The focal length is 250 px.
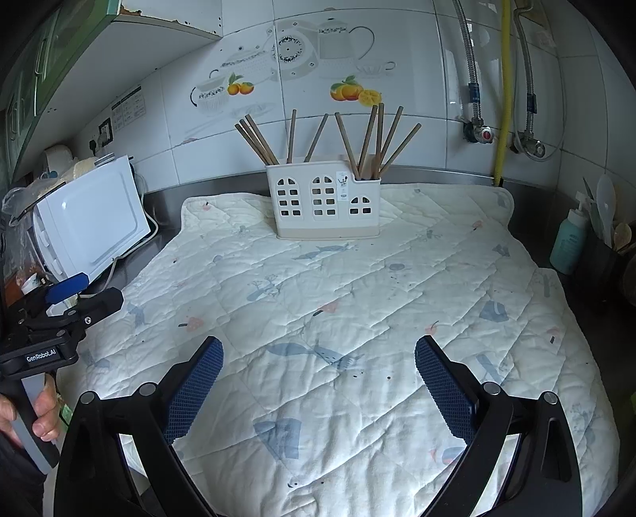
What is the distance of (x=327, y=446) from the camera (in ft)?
0.52

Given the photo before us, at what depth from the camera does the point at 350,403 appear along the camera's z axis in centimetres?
19.1

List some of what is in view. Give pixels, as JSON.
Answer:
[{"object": "soap bottle", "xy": [568, 242]}]

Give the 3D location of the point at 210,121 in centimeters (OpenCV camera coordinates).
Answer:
(-24.7, -34.7, 45.4)

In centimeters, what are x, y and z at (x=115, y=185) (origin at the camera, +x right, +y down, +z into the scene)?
(-50.7, -21.6, 43.2)

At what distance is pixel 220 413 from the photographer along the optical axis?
188 millimetres

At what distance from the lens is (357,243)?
0.42 m

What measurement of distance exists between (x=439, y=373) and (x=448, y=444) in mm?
129

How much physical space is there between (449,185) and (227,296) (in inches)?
17.55

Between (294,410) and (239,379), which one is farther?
(239,379)

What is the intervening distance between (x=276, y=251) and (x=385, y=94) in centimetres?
36.8

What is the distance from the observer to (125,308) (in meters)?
0.32

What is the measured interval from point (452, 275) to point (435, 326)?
4.34 inches

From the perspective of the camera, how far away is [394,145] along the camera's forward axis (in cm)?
42.6

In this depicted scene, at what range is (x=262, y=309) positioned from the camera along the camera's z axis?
0.989ft

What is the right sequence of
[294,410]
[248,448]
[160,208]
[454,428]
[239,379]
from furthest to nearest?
1. [160,208]
2. [239,379]
3. [294,410]
4. [248,448]
5. [454,428]

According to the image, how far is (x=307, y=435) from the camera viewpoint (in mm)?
169

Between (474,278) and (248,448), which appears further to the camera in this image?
(474,278)
